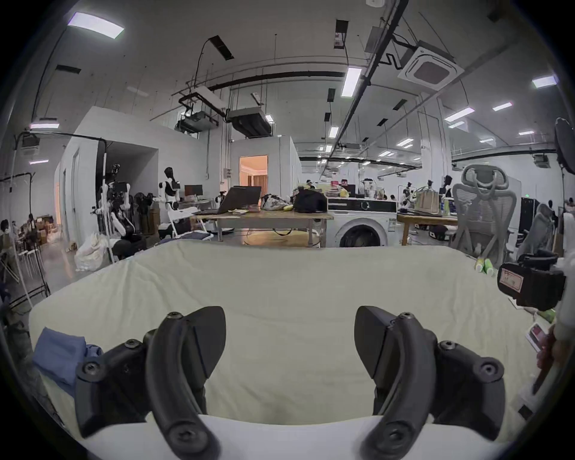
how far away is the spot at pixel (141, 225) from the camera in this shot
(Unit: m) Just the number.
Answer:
3.37
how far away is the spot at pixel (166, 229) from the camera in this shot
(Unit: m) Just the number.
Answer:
2.88
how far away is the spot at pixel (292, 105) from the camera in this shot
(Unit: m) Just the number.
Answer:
5.71
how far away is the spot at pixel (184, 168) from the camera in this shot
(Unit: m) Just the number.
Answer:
4.45
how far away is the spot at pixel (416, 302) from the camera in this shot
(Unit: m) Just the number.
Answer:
0.37
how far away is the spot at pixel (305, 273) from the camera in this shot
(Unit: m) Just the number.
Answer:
0.61
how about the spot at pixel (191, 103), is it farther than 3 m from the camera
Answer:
Yes.
